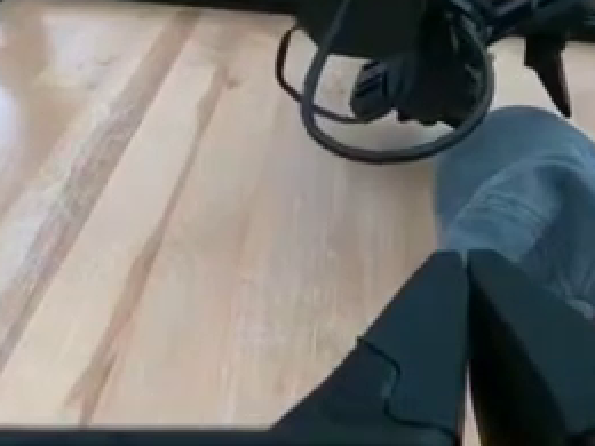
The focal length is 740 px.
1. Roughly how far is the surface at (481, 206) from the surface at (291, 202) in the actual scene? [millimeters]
139 mm
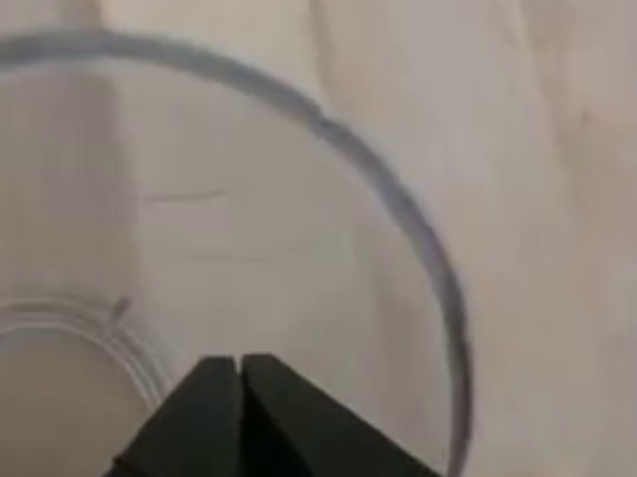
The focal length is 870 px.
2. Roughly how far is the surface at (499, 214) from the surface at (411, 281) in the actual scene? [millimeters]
25 mm
